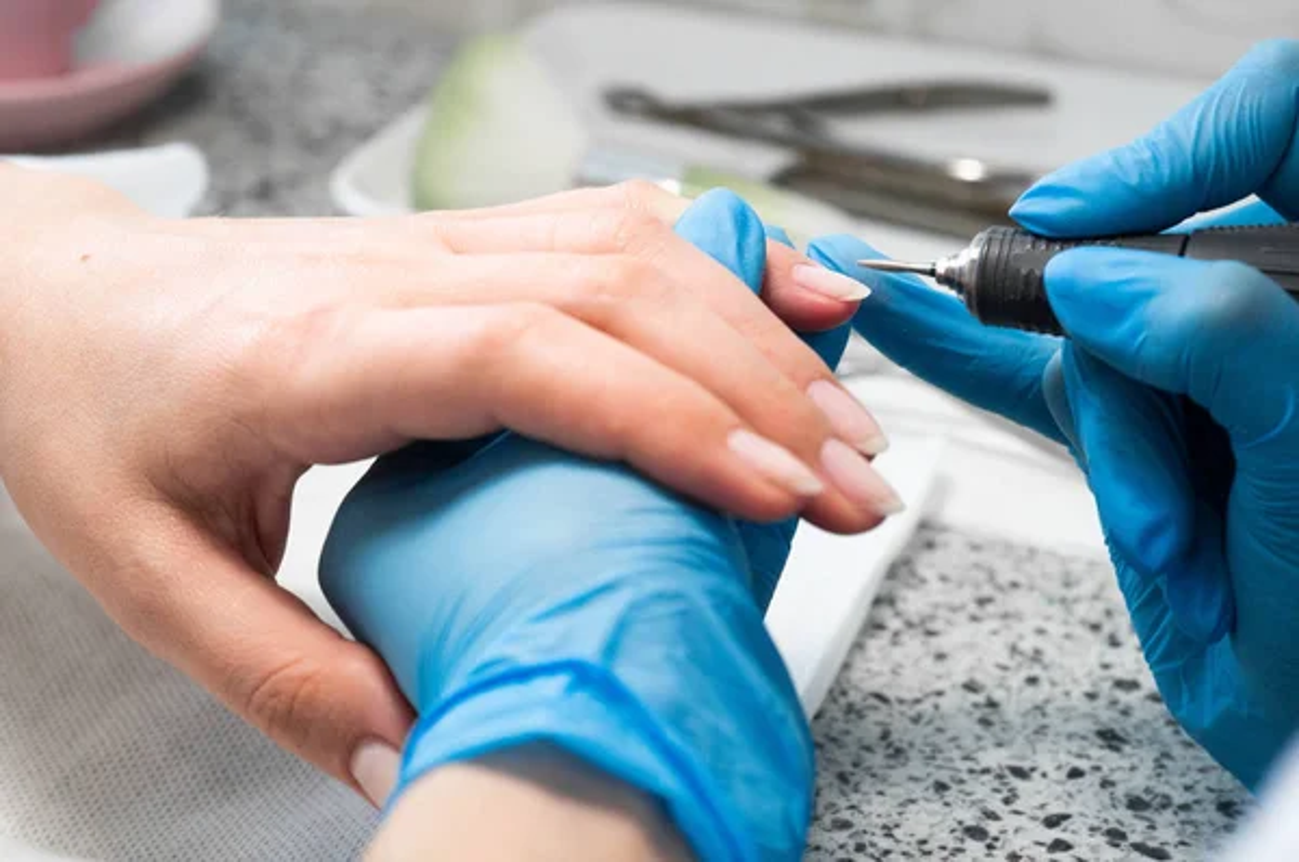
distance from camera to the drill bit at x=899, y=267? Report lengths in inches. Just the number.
15.3
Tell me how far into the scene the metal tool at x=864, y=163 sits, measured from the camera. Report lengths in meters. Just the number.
0.587
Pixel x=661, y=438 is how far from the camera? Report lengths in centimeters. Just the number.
32.4
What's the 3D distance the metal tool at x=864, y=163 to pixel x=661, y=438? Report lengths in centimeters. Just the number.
27.9
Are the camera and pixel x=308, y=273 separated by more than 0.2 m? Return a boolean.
True
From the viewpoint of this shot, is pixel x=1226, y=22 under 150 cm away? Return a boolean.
True
